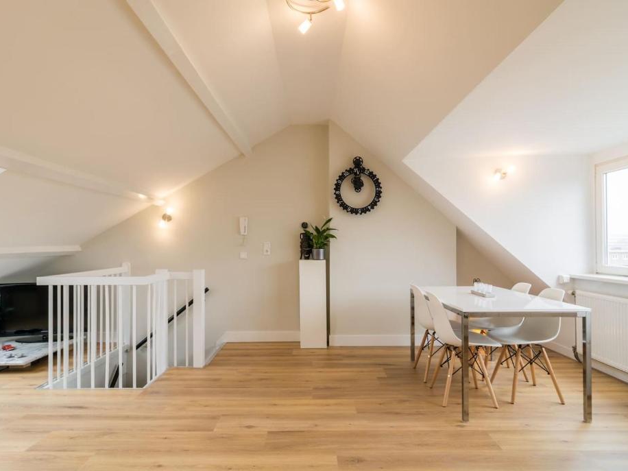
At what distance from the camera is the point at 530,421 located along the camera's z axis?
8.48ft

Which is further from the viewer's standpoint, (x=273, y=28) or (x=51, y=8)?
(x=273, y=28)

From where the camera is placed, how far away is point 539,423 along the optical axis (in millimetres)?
2568

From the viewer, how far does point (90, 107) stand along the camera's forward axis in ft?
7.94

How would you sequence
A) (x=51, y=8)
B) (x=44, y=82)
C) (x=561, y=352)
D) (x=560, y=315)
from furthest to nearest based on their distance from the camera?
(x=561, y=352)
(x=560, y=315)
(x=44, y=82)
(x=51, y=8)

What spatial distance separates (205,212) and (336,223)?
1.78 meters

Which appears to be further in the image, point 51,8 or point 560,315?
point 560,315

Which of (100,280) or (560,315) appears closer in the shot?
(560,315)

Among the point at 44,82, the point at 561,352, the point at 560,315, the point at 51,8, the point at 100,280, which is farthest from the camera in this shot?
the point at 561,352

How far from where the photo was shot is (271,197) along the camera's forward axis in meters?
5.01

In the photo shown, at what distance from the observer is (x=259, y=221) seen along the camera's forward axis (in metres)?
4.99

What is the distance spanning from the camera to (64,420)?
2.61 m

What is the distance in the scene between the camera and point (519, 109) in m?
2.69

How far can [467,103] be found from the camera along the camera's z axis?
101 inches

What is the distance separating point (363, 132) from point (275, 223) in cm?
165

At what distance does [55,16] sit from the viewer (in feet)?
5.70

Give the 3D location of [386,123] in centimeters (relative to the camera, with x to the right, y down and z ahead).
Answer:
(71, -110, 363)

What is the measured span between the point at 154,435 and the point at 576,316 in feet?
9.75

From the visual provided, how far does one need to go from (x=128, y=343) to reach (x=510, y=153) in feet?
16.5

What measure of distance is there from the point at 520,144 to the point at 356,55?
1851 millimetres

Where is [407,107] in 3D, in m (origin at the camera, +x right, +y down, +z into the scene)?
(0.78, -1.06, 3.09)

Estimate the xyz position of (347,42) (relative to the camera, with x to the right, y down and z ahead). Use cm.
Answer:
(27, -155, 298)

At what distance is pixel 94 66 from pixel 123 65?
0.17 metres
